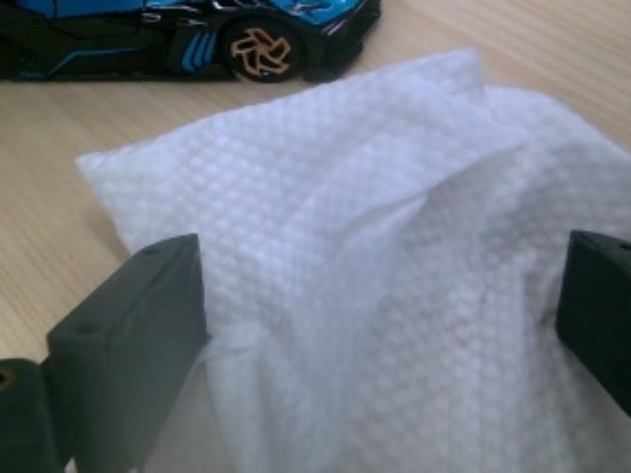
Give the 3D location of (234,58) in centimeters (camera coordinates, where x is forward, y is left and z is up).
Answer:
(13.5, 2.3, 5.0)

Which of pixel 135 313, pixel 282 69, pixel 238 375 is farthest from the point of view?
pixel 282 69

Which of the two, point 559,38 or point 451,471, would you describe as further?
point 559,38

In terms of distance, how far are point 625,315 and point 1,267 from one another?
13.1 cm

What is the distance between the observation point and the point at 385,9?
0.155 m

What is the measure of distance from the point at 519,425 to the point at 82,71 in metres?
0.145

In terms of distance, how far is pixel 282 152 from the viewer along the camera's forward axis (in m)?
0.103

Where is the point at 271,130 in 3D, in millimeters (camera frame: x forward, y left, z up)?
(105, 9, 23)

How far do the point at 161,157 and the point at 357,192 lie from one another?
44mm

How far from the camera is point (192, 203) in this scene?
102mm

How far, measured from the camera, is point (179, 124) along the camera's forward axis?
136mm

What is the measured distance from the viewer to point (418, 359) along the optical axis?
8.4cm

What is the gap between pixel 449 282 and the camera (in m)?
0.091

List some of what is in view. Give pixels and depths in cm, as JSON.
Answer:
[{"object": "wipe", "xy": [370, 289], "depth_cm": 8.8}]

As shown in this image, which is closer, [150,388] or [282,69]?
[150,388]

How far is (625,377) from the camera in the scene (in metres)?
0.068

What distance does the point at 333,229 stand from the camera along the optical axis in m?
0.094

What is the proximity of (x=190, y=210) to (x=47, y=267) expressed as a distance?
1.68 inches
